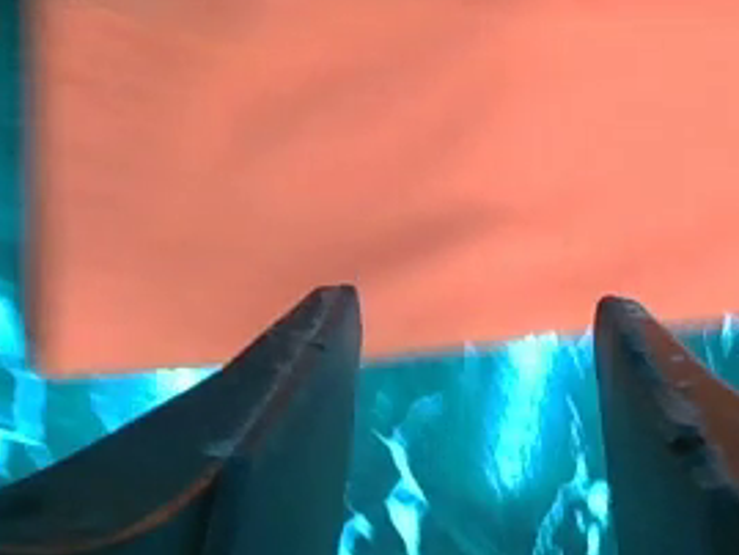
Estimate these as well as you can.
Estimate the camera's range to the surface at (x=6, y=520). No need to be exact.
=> 7 centimetres.
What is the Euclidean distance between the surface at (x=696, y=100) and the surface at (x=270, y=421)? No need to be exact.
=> 23 centimetres.
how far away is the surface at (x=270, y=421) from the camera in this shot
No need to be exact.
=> 10 centimetres.
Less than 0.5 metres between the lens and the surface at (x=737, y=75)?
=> Yes.
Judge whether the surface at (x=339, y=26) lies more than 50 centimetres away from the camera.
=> No.
